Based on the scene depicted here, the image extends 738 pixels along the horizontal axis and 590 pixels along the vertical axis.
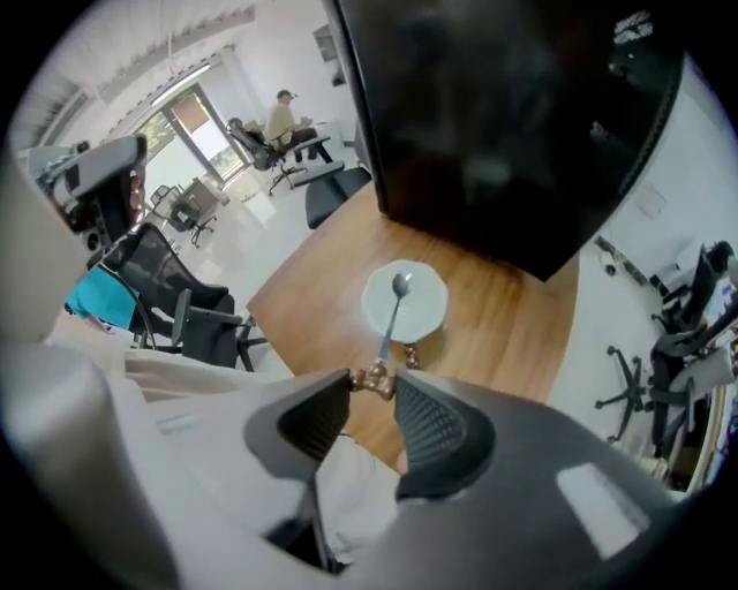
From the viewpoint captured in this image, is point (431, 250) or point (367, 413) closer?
point (367, 413)

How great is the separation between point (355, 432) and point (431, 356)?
0.164 m

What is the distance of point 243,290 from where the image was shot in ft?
5.154

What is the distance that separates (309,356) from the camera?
0.284 metres

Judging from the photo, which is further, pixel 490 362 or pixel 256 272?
pixel 256 272

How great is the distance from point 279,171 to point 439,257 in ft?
11.793

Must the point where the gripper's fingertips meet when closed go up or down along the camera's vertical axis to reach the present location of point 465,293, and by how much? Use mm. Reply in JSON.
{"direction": "up", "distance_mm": 45}

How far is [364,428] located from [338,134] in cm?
322.8

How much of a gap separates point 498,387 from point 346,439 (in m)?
0.977

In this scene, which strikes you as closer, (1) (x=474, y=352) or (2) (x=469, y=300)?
(1) (x=474, y=352)

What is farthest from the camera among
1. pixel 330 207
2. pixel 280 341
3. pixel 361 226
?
pixel 330 207

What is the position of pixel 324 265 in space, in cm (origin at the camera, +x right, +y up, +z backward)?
(-10.2, 5.0, -36.6)

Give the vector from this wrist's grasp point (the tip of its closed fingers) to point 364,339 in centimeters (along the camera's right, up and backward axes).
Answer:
(-0.4, -3.1, -17.4)

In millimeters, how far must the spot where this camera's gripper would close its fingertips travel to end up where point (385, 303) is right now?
120

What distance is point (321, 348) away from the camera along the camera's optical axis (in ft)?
0.944

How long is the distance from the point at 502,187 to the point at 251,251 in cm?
231.0

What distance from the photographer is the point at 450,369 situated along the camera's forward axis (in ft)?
0.766

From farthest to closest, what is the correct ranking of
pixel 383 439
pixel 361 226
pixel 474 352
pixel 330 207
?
pixel 330 207
pixel 361 226
pixel 474 352
pixel 383 439

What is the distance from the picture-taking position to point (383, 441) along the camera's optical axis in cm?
20.2

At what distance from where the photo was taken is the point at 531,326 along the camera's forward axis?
8.91 inches

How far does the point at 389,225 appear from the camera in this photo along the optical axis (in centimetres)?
37.9

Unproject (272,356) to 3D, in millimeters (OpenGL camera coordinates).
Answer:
(-734, -505, -1134)

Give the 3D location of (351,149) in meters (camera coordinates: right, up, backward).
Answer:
(-0.322, 2.173, -2.260)

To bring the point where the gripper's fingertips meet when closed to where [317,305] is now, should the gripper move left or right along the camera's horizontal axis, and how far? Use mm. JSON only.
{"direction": "left", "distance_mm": 98}

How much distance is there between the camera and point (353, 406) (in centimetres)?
23.5

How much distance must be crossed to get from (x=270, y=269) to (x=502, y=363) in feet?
6.219

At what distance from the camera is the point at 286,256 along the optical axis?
1.638m
